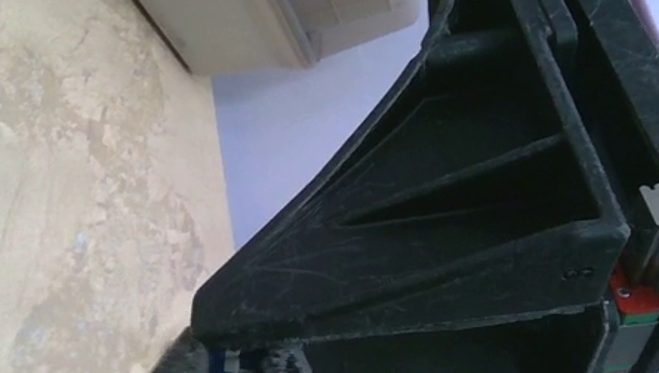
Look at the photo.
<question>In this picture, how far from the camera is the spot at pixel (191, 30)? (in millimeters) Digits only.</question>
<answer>534</answer>
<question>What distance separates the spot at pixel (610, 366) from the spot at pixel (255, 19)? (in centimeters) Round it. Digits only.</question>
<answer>43</answer>
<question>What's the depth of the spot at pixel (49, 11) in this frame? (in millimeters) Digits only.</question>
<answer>403</answer>
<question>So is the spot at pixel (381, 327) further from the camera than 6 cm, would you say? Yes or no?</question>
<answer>Yes.</answer>
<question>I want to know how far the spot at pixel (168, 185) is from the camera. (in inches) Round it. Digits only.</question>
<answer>20</answer>
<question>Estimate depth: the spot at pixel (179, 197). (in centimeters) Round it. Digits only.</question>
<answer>53</answer>
